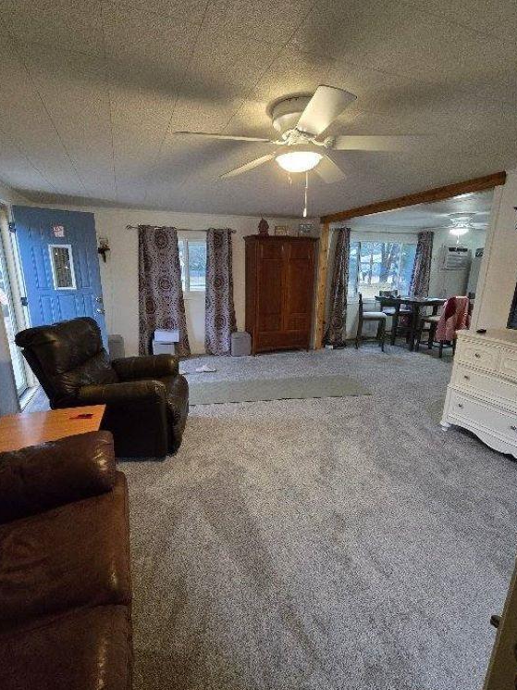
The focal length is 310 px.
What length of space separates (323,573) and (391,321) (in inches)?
226

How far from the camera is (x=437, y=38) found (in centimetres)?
109

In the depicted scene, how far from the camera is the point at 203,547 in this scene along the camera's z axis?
5.20 ft

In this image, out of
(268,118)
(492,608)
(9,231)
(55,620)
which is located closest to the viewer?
(55,620)

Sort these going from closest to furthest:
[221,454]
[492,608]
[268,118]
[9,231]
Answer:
[492,608] → [268,118] → [221,454] → [9,231]

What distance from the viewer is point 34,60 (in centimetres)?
119

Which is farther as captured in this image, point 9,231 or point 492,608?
point 9,231

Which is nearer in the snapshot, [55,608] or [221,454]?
[55,608]

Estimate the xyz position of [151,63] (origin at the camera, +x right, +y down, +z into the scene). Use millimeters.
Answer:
(-421, -1094, 1215)

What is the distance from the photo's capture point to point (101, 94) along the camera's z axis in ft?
4.67

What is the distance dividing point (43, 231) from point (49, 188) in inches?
17.7

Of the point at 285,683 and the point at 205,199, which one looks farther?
the point at 205,199

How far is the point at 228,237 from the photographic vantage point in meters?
4.86

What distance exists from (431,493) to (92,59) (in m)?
2.82

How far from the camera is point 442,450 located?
2530 millimetres

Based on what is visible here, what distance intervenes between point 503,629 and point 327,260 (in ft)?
17.7

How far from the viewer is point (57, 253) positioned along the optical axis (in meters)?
3.54

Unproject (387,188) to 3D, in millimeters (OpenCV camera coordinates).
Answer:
(1306, -1588, 3247)

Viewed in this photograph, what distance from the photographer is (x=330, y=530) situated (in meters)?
1.73

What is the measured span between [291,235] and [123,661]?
16.8 ft

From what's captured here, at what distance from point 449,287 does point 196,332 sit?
5272 mm

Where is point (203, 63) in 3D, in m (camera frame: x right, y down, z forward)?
(-0.22, -1.10, 1.23)

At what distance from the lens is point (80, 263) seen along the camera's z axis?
3652 mm
